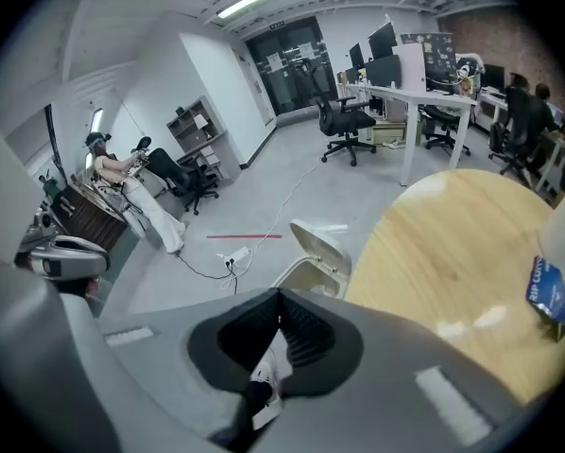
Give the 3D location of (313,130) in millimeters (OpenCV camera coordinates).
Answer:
(645, -1981, 2557)

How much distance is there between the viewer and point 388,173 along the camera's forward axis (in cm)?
116.8

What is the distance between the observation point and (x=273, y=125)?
10.933 feet

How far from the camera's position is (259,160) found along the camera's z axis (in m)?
2.326

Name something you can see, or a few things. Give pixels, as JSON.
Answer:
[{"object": "bin", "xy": [316, 255]}, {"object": "packet", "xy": [550, 295]}]

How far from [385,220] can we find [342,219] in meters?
0.931

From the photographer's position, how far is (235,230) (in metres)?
1.360

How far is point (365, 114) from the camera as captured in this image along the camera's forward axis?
3.939ft

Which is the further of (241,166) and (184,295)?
(241,166)

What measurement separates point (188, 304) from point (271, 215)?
1.079m

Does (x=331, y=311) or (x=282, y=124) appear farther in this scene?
(x=282, y=124)

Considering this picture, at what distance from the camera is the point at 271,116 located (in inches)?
130.99

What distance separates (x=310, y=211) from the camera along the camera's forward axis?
120.4cm

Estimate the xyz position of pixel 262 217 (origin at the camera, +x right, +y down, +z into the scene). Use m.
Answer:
(-0.194, -0.081, 1.348)

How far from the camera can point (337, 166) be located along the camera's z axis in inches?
58.30

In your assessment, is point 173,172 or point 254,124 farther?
point 254,124

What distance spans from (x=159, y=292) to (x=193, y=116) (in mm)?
2337

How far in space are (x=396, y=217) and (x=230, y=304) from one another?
0.214 m
